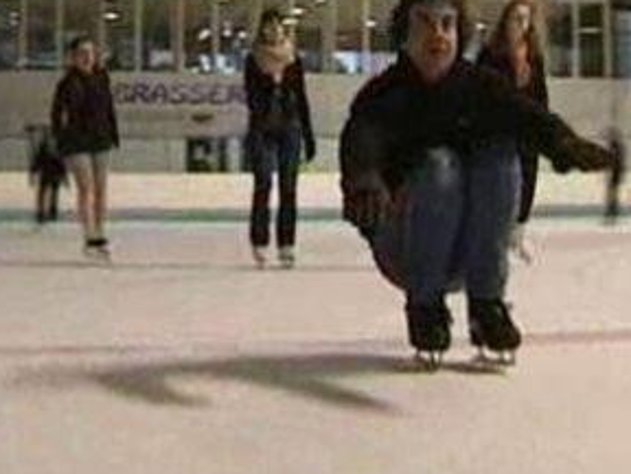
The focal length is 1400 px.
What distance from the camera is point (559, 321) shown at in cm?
442

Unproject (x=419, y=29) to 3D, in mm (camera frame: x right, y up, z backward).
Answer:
(244, 485, -3266)

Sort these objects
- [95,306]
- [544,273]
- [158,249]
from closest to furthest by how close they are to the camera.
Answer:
[95,306] → [544,273] → [158,249]

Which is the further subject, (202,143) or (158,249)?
(202,143)

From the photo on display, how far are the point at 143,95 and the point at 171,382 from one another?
29.5 meters

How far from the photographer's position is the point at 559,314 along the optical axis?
15.2 feet

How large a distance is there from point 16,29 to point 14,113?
7.04 feet

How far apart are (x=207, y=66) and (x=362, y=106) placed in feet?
97.7

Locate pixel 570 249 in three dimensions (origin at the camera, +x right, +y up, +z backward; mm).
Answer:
(1637, -75, -9047)

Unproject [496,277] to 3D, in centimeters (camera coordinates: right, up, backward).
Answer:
(42, -9, -325)

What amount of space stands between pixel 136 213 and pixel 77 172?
11.5 m

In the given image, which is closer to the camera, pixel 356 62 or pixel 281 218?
pixel 281 218

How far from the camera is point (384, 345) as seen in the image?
3820mm

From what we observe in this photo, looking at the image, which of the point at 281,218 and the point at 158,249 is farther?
the point at 158,249

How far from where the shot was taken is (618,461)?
2.36m

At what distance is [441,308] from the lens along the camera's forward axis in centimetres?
328

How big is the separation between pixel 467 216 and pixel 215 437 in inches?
39.1

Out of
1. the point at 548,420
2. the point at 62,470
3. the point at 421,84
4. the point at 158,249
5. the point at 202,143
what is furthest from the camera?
the point at 202,143

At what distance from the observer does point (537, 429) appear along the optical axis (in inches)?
104

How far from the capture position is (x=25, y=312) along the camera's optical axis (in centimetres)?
470

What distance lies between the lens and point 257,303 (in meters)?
5.05

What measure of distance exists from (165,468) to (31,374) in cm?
104

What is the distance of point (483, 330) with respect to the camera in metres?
3.31
